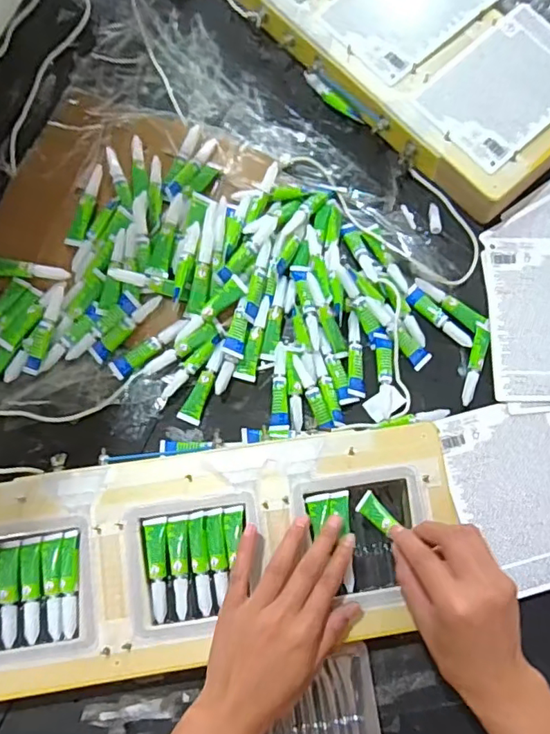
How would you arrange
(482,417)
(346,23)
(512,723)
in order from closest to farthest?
(512,723)
(482,417)
(346,23)

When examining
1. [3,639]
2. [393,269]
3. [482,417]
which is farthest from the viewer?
[393,269]

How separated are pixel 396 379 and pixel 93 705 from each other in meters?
0.38

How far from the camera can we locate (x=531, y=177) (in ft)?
1.80

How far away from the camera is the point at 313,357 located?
1.682 ft

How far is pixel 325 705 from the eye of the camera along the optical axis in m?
0.41

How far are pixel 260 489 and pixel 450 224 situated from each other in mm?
330

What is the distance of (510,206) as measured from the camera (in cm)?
56.2

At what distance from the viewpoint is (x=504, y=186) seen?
534 millimetres

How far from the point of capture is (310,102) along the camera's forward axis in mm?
630

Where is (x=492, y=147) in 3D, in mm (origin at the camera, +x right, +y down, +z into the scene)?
(211, -205, 547)

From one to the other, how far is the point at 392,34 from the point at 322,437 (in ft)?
1.37

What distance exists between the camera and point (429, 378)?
50.8cm

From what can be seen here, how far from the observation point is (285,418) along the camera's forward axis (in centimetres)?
49.8

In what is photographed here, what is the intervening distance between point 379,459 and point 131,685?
27.7 centimetres

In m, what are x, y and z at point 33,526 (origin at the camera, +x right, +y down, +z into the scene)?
(-0.194, 0.133, 0.451)

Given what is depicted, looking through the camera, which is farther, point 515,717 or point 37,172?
point 37,172

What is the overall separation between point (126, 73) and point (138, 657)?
1.913ft

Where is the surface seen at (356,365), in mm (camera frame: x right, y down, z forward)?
(77, 2, 509)

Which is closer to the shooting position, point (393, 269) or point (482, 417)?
point (482, 417)

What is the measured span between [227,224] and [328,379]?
0.567 ft

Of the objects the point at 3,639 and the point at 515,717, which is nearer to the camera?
the point at 515,717

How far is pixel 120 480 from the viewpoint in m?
0.46
